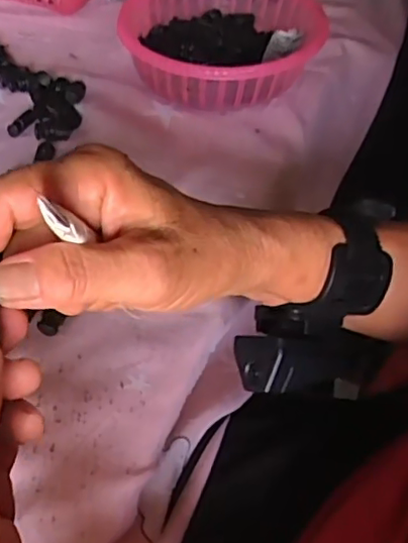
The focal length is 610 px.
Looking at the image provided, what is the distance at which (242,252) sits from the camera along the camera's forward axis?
26.4 cm

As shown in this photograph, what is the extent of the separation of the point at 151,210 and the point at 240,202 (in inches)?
8.58

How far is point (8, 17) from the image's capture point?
586 mm

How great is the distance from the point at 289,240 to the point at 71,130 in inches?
10.27

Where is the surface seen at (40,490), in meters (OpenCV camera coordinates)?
(-0.081, 0.109, 0.289)

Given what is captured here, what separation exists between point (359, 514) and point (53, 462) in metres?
0.153

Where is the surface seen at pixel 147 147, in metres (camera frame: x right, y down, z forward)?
(-0.045, -0.093, 0.464)

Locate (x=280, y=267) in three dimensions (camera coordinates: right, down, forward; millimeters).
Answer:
(33, -1, 284)

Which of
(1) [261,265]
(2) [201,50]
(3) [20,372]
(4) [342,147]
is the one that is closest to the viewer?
(3) [20,372]

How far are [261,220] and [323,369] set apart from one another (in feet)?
0.325

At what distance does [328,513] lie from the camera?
320 millimetres

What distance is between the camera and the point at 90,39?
568mm

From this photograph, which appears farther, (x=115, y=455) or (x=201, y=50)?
(x=201, y=50)

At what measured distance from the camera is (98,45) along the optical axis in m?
0.564

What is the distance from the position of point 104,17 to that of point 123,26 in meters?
0.103

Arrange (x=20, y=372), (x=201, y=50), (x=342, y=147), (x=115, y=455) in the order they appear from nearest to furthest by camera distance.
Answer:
1. (x=20, y=372)
2. (x=115, y=455)
3. (x=201, y=50)
4. (x=342, y=147)

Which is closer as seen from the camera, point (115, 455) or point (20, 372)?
point (20, 372)

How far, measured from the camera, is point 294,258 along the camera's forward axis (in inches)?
11.29

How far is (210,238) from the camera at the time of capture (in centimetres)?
25.2

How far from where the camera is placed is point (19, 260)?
0.215 m

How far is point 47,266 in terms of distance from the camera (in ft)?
0.702

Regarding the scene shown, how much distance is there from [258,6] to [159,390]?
1.469 feet
